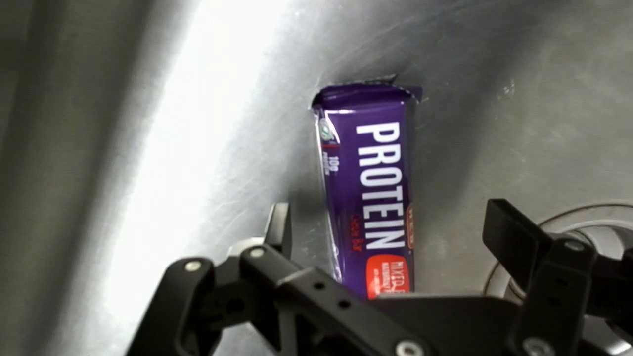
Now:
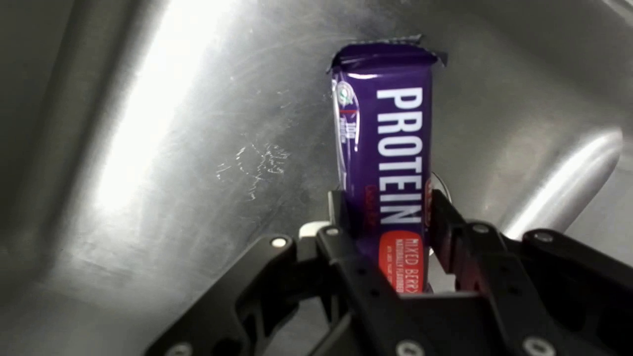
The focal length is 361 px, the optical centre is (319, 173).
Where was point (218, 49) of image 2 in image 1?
[308, 33]
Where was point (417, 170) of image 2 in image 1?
moved
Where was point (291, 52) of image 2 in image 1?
[436, 29]
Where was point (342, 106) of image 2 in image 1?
moved
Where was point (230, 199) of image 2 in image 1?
hidden
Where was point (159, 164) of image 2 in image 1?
[210, 236]
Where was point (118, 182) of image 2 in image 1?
[145, 267]
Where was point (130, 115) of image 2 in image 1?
[160, 159]
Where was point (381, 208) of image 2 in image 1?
moved
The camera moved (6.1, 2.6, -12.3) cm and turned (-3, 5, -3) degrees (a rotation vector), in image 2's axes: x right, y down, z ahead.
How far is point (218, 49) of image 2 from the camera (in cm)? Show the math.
Match in image 1: (308, 33)
Lens distortion: small
Corrected for the turn = (308, 33) rotated by (3, -5, 3) degrees = (284, 9)
Disparity in x = 284 - 218 = 66 px
Pixels from centre = 284 - 319 = -35 px
Depth = (focal length * move right - pixels from centre * move ahead) / disparity = (361 * 6.1 - (-35) * (-12.3)) / 66 = (2202.1 - 430.5) / 66 = 1771.6 / 66 = 26.8 cm
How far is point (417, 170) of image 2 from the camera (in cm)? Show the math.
Match in image 1: it moved, so can't triangulate
Depth by eye ~ 14.1 cm
